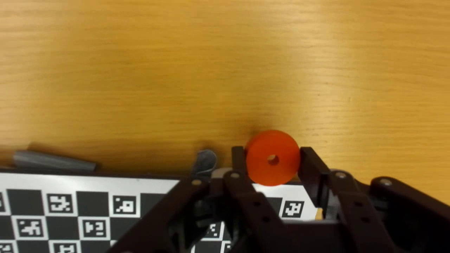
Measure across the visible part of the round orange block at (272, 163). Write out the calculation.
True span ≈ 3.6 cm
Endpoints: (271, 130), (274, 185)
Span in pixels = √((274 - 271)² + (185 - 130)²) = 55 px
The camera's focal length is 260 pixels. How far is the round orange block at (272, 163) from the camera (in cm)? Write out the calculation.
Depth = focal length × true span / span in pixels = 260 × 3.6 / 55 = 17.0 cm
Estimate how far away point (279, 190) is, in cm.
18.6
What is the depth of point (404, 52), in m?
0.189
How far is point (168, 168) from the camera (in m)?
0.191
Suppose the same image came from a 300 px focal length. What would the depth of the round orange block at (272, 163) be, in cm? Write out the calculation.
Depth = focal length × true span / span in pixels = 300 × 3.6 / 55 = 19.6 cm
